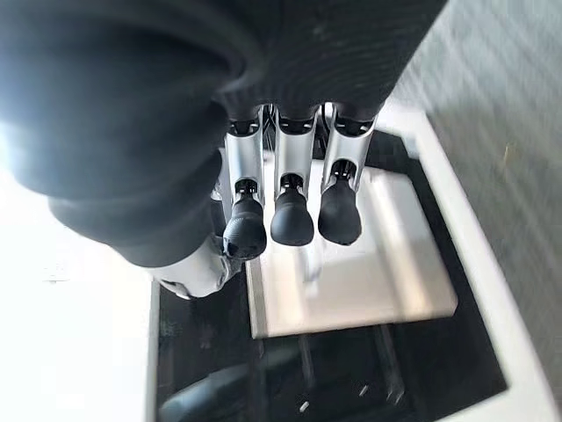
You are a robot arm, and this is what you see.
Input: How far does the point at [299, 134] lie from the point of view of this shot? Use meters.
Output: about 0.119 meters
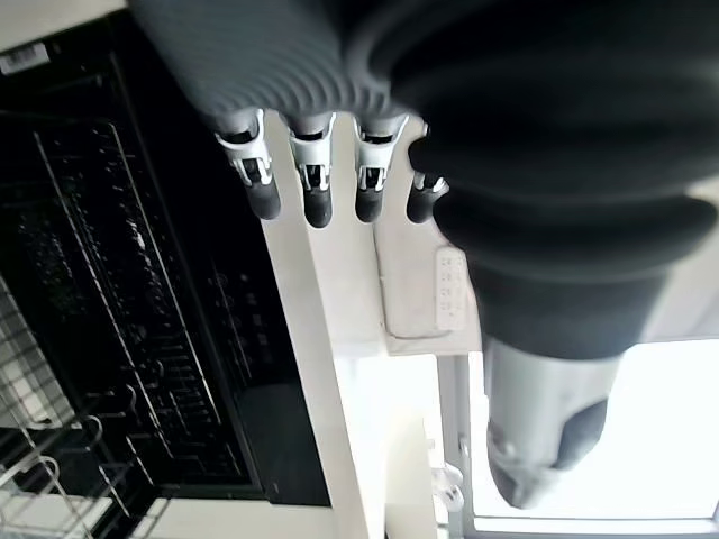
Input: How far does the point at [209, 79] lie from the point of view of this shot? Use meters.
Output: about 0.071 meters
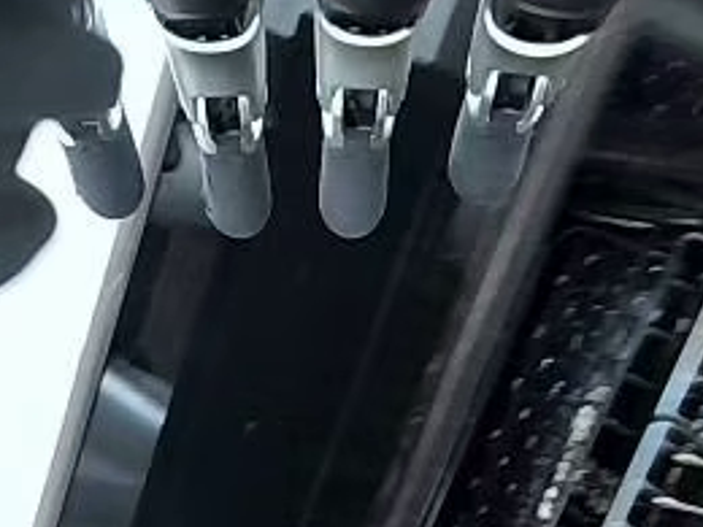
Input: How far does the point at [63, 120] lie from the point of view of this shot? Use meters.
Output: about 0.071 meters
